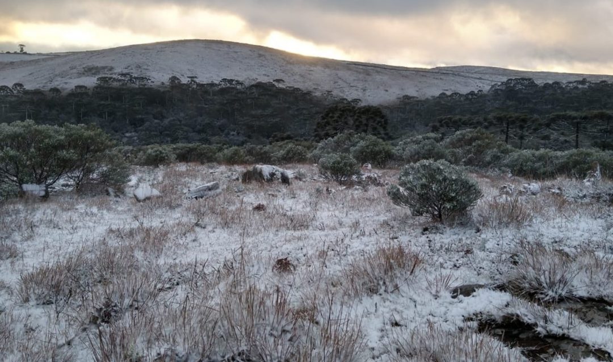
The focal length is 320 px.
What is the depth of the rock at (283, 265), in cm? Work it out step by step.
Endpoints: (272, 266), (295, 266)
Actual size ≈ 23.6 cm
Size in pixels = 295 - 272 = 23 px
Distance = focal length * actual size / size in pixels = 320 * 23.6 / 23 = 328.3 cm
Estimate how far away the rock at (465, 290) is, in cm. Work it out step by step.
Endpoints: (450, 291), (483, 287)
Actual size ≈ 28.4 cm
Size in pixels = sqrt((483 - 450)^2 + (291 - 287)^2) = 33 px
Distance = focal length * actual size / size in pixels = 320 * 28.4 / 33 = 275.4 cm
